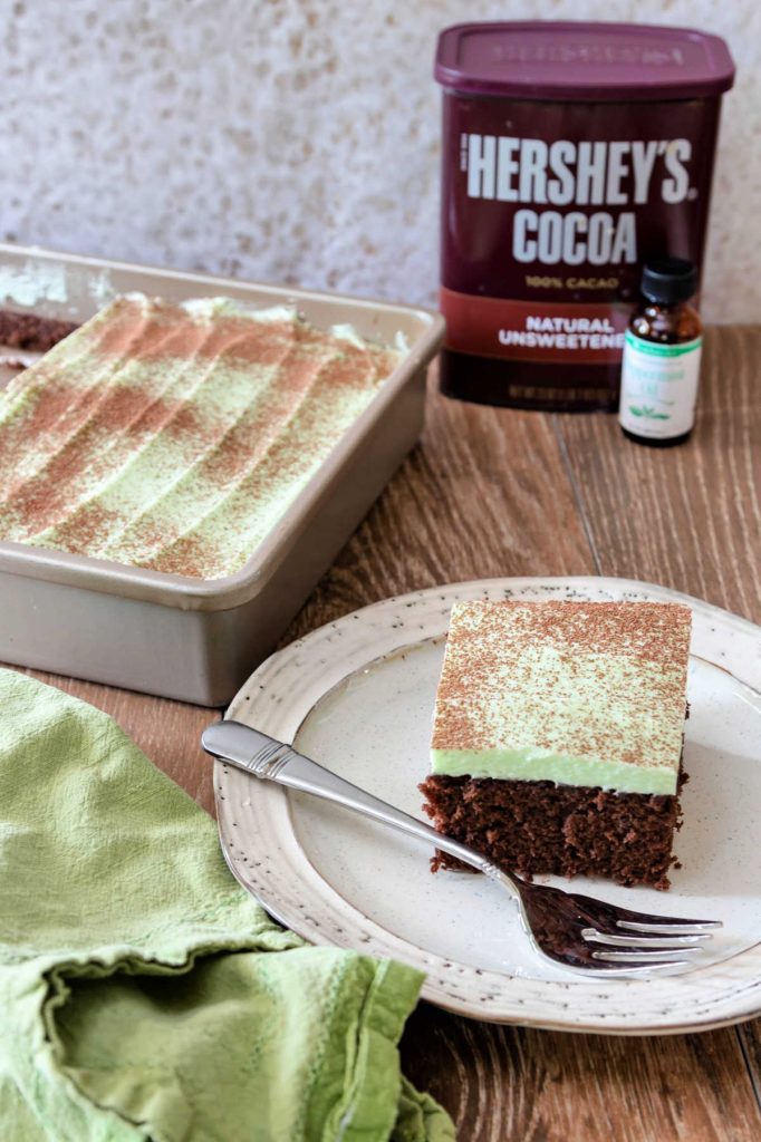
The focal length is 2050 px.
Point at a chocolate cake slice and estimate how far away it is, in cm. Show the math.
Pixel: (562, 736)
Opposite edges: (556, 871), (569, 602)
Apparent size = sqrt((569 - 556)^2 + (871 - 602)^2) = 269 px
Real size ≈ 9.2 cm
Depth = focal length * real size / apparent size = 2050 * 9.2 / 269 = 70.1 cm
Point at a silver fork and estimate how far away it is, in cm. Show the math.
Pixel: (539, 903)
Opposite edges: (205, 729), (681, 967)
Apparent size = sqrt((681 - 205)^2 + (967 - 729)^2) = 532 px
Real size ≈ 17.8 cm
Depth = focal length * real size / apparent size = 2050 * 17.8 / 532 = 68.6 cm
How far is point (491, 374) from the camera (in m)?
0.936
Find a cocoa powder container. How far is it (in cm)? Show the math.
Pixel: (565, 196)
Opposite edges: (507, 402), (616, 26)
Apparent size = sqrt((616 - 507)^2 + (402 - 26)^2) = 391 px
Real size ≈ 17.1 cm
Depth = focal length * real size / apparent size = 2050 * 17.1 / 391 = 89.7 cm
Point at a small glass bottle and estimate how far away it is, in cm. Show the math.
Pixel: (662, 357)
Opposite edges: (655, 445), (671, 258)
Apparent size = sqrt((671 - 655)^2 + (445 - 258)^2) = 188 px
Real size ≈ 8.1 cm
Depth = focal length * real size / apparent size = 2050 * 8.1 / 188 = 88.3 cm
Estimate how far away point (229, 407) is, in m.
0.877
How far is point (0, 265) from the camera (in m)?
0.968
